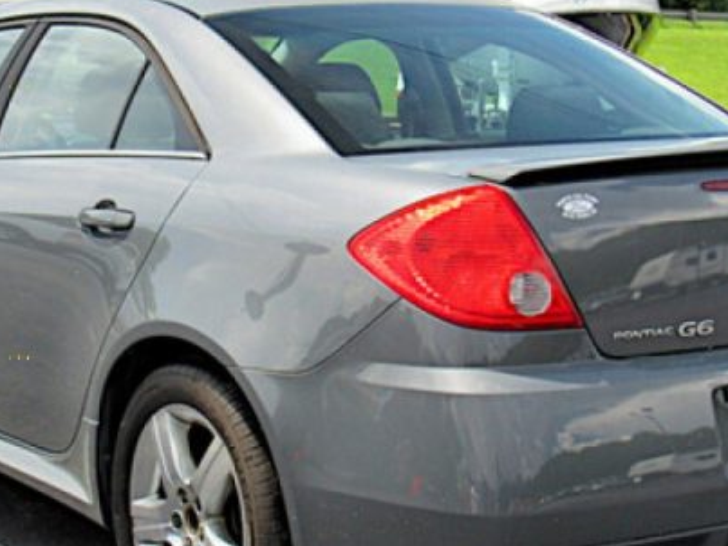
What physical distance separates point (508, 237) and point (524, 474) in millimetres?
458

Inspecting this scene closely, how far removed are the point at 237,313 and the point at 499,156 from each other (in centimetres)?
68

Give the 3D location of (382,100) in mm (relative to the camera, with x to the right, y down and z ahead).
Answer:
(43, -411, 3983)

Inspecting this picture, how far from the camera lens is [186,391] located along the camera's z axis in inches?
139

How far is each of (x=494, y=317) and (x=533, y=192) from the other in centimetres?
28

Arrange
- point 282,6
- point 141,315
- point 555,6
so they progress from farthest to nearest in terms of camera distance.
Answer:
point 555,6
point 282,6
point 141,315

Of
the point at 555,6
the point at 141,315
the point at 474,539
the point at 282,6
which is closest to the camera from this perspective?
the point at 474,539

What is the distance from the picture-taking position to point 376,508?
3.16 metres

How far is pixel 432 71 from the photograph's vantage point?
422 centimetres

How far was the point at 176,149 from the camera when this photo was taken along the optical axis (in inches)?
153

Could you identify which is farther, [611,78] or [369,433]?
[611,78]

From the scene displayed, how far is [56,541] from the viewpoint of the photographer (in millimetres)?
4600

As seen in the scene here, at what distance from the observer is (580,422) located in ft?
10.1

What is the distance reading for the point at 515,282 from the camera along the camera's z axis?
316 cm

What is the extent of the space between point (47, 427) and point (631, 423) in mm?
1601

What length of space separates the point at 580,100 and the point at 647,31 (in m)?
13.2

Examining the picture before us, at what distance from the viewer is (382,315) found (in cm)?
318

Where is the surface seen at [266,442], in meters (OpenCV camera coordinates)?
(-0.20, 0.34, 3.37)

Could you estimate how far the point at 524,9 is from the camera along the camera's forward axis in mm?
4749

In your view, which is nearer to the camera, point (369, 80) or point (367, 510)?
point (367, 510)

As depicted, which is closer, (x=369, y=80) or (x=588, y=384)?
(x=588, y=384)

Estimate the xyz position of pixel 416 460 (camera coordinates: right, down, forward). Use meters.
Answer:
(0.10, 0.35, 3.10)

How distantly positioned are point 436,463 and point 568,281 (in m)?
0.44
